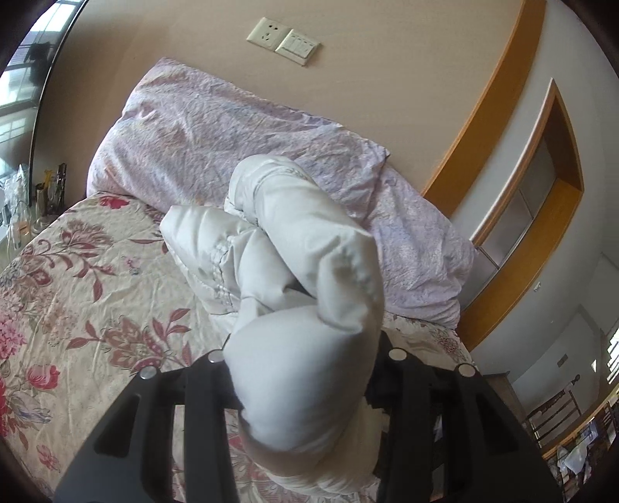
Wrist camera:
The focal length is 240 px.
| depth gap point (506, 266) vs point (180, 279) | 1037mm |
| d(point (491, 257), point (506, 266)) | 229mm |
| distance from point (180, 279) to point (430, 278) | 626mm |
| point (482, 267) z-depth | 1381mm |
| depth reading for point (491, 257) | 1337mm |
| point (430, 278) distance from lens | 623mm |
| point (226, 96) observed depth | 426mm |
